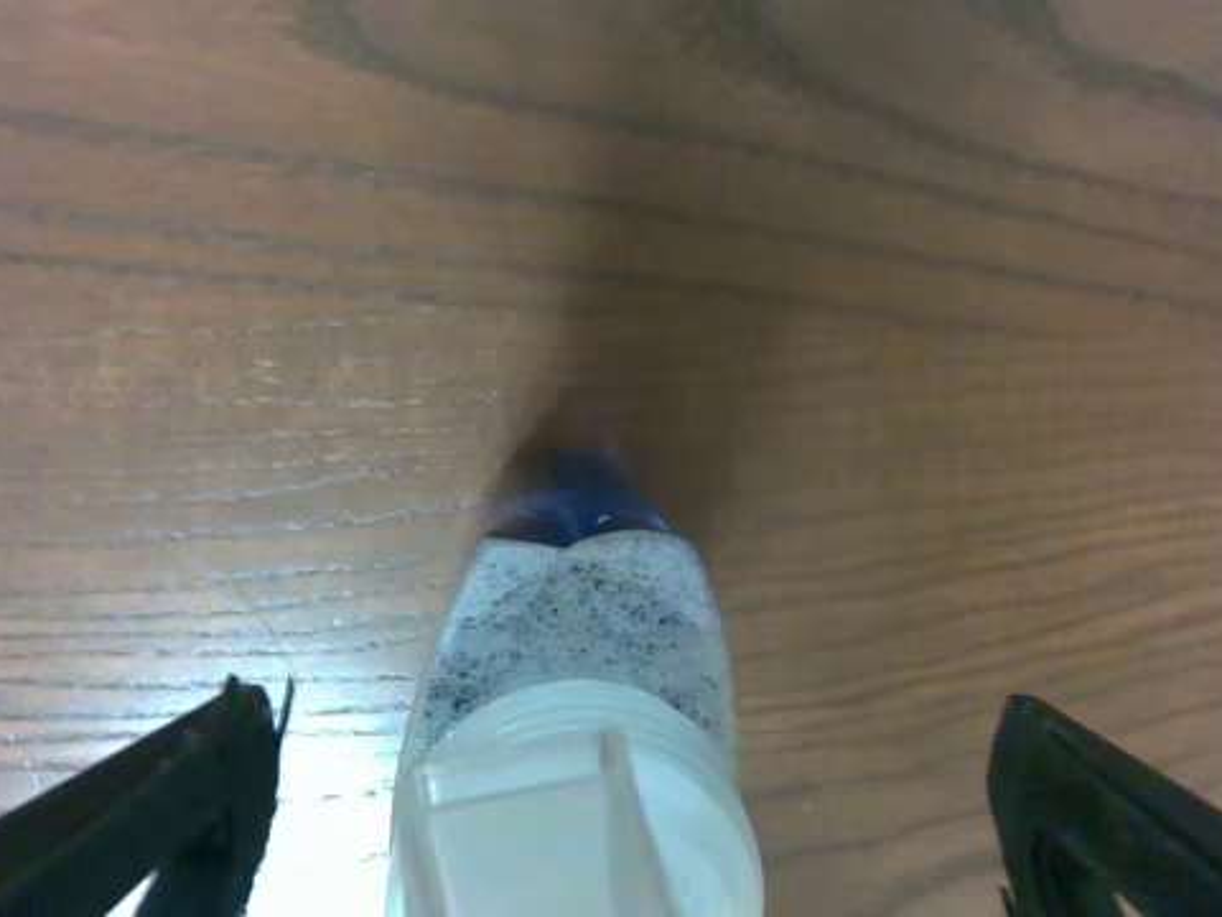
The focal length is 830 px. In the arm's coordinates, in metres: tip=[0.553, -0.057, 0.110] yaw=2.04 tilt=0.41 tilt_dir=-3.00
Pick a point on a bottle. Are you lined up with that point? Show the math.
Bottle: pixel (568, 816)
Where the gripper would land: (629, 758)
Error right in the picture ≈ -0.007 m
Error up in the picture ≈ -0.003 m
Picture right, in the arm's axes = (cos(yaw), sin(yaw)) = (cos(2.04), sin(2.04)) = (-0.452, 0.892)
Picture up, in the arm's axes = (-sin(yaw), cos(yaw)) = (-0.892, -0.452)
Move = error right × picture right + error up × picture up = -0.007 × (-0.452, 0.892) + (-0.003) × (-0.892, -0.452) = (0.006, -0.005) m
Goal = tip + move = (0.553, -0.057) + (0.006, -0.005) = (0.559, -0.062) m
Length of the move = √(0.006² + (-0.005)²) = 0.008 m
Lined up (within 0.02 m)? 0.008 < 0.02, so yes
